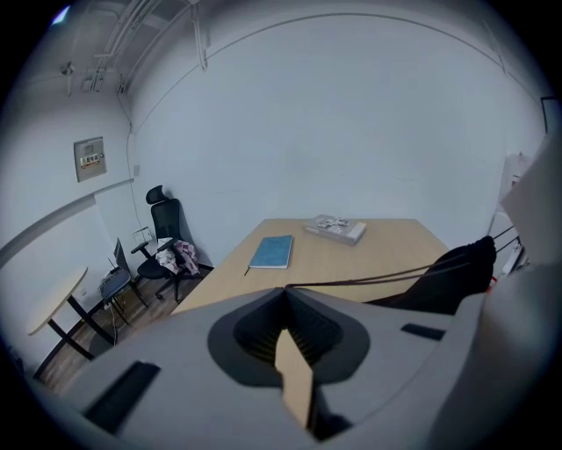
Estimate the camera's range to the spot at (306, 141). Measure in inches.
I'd estimate 25.9in.

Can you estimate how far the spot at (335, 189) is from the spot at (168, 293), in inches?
Close to 80.3in.

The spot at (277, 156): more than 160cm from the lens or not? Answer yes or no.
no

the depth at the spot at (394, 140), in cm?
The depth is 49.9cm.

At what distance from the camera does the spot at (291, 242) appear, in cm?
The spot at (291, 242) sits about 60.2cm away.

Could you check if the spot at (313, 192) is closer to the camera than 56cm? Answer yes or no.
no

